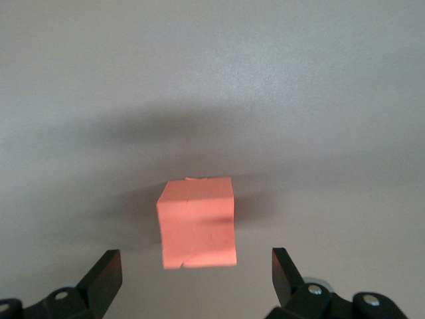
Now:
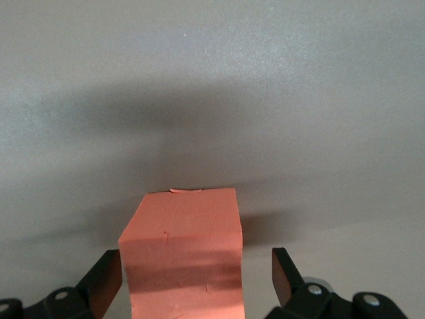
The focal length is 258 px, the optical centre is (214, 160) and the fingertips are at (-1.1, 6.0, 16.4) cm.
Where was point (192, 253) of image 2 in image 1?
[202, 211]
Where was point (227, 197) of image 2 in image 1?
[225, 182]
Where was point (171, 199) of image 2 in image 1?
[187, 183]
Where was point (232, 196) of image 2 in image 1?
[228, 181]
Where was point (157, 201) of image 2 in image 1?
[177, 184]
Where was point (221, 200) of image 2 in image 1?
[221, 183]
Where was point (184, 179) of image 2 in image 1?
[195, 171]
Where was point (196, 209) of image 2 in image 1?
[204, 188]
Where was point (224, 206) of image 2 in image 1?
[223, 186]
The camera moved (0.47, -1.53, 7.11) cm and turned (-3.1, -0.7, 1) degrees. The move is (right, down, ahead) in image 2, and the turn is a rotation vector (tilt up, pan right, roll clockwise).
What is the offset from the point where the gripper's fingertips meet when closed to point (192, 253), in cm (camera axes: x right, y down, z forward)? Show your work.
Same point in image 1: (202, 211)
Lens distortion: small
Without the rotation = (202, 211) rotated by (3.1, 0.7, -1) degrees = (206, 197)
Disparity in y = 197 − 253 = -56 px
Pixels from centre = 197 − 160 = 37 px
Depth = (focal length × move down − pixels from centre × move ahead) ÷ disparity = (258 × (-1.53) − 37 × 7.11) ÷ (-56) = (-394.74 − 263.07) ÷ (-56) = -657.81 ÷ (-56) = 11.7 cm
Right of the camera = (x − centre x) × depth ÷ focal length = (192 − 214) × 11.7 ÷ 258 = -1.0 cm
Down from the camera = (y − centre y) × depth ÷ focal length = (253 − 160) × 11.7 ÷ 258 = 4.2 cm
From the fingertips = (right, down, depth) − fingertips = (-1.0, 4.2, 11.7) − (-1.1, 6.0, 16.4) = (0.1, -1.8, -4.7) cm
Between the fingers? no
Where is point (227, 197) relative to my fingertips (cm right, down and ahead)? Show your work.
Same point in image 1: (225, 182)
Lens distortion: small
Without the rotation = (225, 182) rotated by (3.1, 0.7, -1) degrees = (228, 168)
Disparity in y = 168 − 197 = -29 px
Pixels from centre = 168 − 160 = 8 px
Depth = (focal length × move down − pixels from centre × move ahead) ÷ disparity = (258 × (-1.53) − 8 × 7.11) ÷ (-29) = (-394.74 − 56.88) ÷ (-29) = -451.62 ÷ (-29) = 15.6 cm
Right of the camera = (x − centre x) × depth ÷ focal length = (227 − 214) × 15.6 ÷ 258 = 0.8 cm
Down from the camera = (y − centre y) × depth ÷ focal length = (197 − 160) × 15.6 ÷ 258 = 2.2 cm
From the fingertips = (right, down, depth) − fingertips = (0.8, 2.2, 15.6) − (-1.1, 6.0, 16.4) = (1.9, -3.8, -0.8) cm
Between the fingers? no
